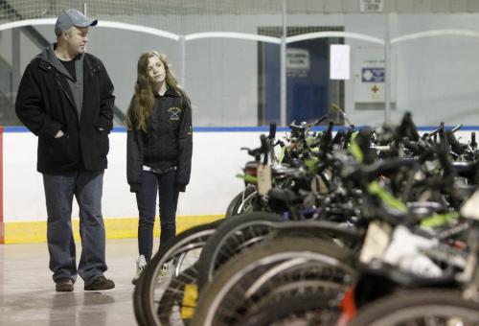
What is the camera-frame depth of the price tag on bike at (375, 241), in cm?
612.9
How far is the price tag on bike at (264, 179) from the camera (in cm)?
910.2
